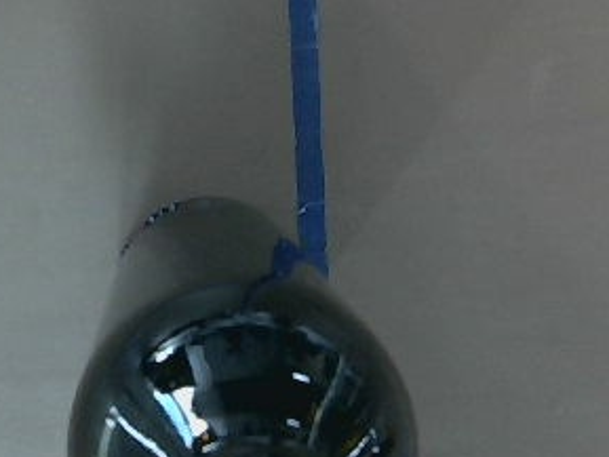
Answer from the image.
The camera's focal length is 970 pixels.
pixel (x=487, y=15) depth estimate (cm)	34.7
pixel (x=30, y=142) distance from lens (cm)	33.0
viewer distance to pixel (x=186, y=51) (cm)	33.3
